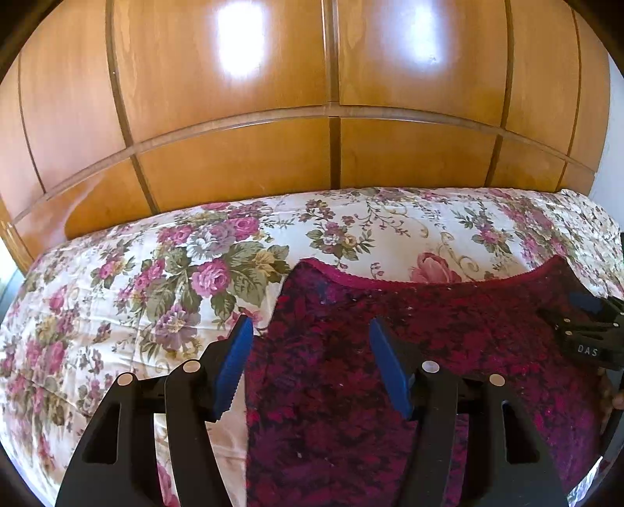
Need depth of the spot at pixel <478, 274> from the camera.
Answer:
The depth is 0.250 m.
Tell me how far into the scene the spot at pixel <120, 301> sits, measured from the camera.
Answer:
The depth is 0.244 m.
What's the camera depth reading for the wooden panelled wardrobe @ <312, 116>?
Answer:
0.357 m from the camera.
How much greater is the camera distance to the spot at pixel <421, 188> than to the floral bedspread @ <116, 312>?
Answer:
The spot at pixel <421, 188> sits 0.196 m further back.
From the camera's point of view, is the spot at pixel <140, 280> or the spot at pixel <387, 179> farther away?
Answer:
The spot at pixel <387, 179> is further.
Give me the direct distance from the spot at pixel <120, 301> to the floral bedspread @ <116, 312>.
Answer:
Just about 0.018 m.
